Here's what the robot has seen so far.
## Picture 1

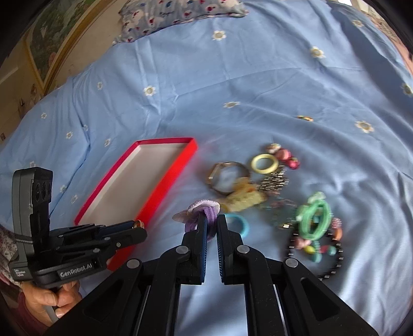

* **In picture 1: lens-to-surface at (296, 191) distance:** 0.17 meters
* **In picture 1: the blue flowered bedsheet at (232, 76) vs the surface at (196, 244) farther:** the blue flowered bedsheet at (232, 76)
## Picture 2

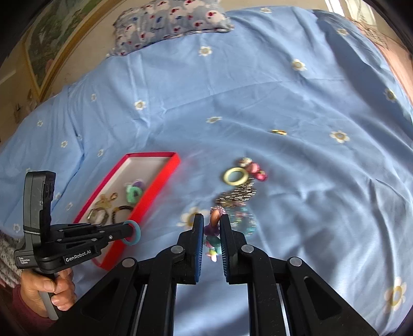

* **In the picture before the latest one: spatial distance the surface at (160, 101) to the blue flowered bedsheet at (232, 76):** 0.27 meters
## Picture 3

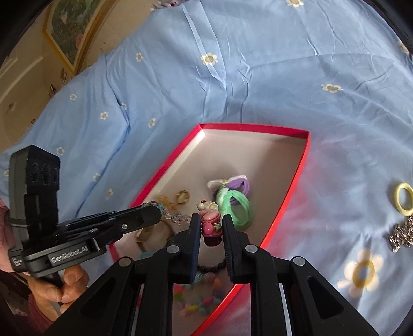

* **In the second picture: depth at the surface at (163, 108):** 0.56 meters
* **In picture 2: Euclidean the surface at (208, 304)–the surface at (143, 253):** 0.13 meters
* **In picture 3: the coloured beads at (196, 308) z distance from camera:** 0.11 meters
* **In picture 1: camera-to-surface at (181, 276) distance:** 0.06 meters
